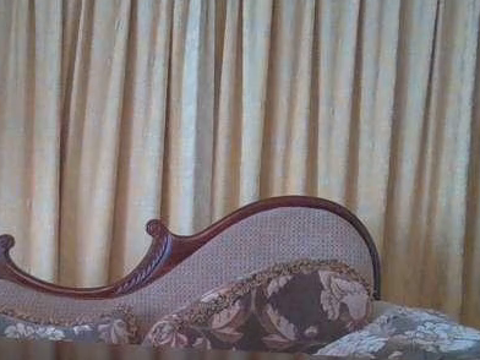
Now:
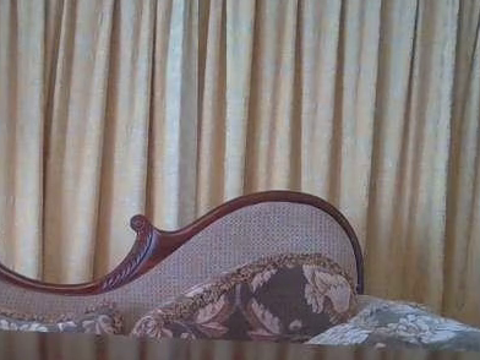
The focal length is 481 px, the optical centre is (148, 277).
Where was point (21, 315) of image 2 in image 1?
[37, 318]
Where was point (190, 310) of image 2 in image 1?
[205, 315]
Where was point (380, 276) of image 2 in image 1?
[397, 281]
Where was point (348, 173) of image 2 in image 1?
[365, 177]
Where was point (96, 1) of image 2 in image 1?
[113, 7]
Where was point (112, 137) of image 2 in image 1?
[128, 141]
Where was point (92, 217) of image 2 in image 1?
[108, 221]
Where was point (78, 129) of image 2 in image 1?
[95, 133]
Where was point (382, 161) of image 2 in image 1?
[400, 165]
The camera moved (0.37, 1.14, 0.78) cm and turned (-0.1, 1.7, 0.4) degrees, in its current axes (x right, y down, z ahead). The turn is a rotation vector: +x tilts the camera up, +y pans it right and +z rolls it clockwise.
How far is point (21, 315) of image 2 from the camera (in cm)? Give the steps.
Same point in image 1: (37, 318)
Lens distortion: small
With the camera's turn undone = (37, 318) rotated by (0.1, -1.7, -0.4) degrees = (22, 318)
Parallax in y = 318 − 315 = 3 px, too small to triangulate
Depth by eye ≈ 157.7 cm
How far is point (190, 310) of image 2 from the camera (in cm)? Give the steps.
Same point in image 1: (205, 315)
Lens distortion: small
With the camera's turn undone = (205, 315) rotated by (0.1, -1.7, -0.4) degrees = (191, 314)
Parallax in y = 314 − 310 = 4 px, too small to triangulate
Depth by eye ≈ 149.2 cm
